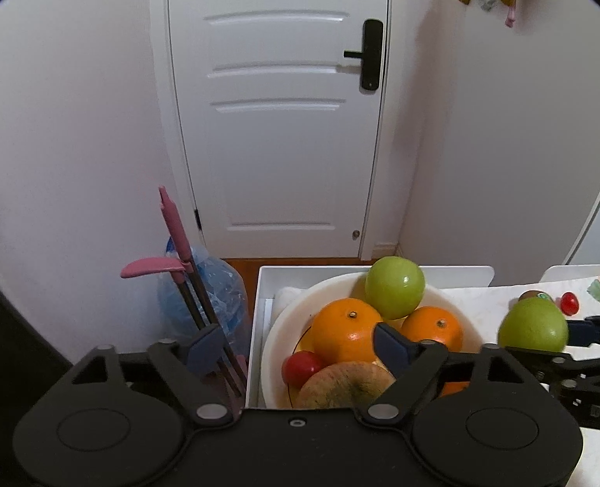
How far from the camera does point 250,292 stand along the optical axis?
1.261m

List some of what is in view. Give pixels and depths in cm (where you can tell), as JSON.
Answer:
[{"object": "red cherry tomato", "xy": [302, 367], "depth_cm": 19.2}, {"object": "blue water bottle", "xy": [216, 296]}, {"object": "white door", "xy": [278, 129], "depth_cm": 100.6}]

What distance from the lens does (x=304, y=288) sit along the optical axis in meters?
0.274

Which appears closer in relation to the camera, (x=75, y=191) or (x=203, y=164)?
(x=75, y=191)

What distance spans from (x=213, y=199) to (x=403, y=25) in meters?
1.012

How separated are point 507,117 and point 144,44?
1.077 m

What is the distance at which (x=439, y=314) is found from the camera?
214 mm

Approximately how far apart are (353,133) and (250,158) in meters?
0.401

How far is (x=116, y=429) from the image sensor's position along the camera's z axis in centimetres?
4.4

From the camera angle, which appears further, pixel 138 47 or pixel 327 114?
pixel 327 114

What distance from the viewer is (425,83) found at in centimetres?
87.5

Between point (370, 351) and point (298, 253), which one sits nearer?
point (370, 351)

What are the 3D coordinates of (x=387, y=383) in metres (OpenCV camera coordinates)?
(0.053, 0.083, 0.154)

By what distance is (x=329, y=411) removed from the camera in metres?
0.060

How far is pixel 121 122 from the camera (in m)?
0.663

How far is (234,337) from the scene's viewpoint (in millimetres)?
802

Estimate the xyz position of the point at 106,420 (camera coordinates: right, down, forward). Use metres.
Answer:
(-0.045, 0.040, 0.046)

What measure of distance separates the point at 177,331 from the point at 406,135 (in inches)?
41.28
